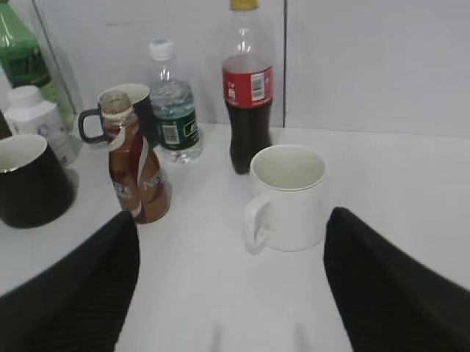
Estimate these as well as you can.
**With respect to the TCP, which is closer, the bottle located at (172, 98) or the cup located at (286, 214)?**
It would be the cup.

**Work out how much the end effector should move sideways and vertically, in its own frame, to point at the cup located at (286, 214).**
To center the cup located at (286, 214) on the tool axis, the gripper moves 2.2 inches to the right and 4.7 inches down.

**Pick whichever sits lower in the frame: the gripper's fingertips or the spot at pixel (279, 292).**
In the frame, the spot at pixel (279, 292) appears lower than the gripper's fingertips.

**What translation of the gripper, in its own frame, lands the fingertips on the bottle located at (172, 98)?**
Shift 2.9 inches to the left, 1.8 inches down and 14.5 inches forward.

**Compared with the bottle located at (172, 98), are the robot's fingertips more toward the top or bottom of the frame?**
The robot's fingertips are closer to the bottom edge than the bottle located at (172, 98).

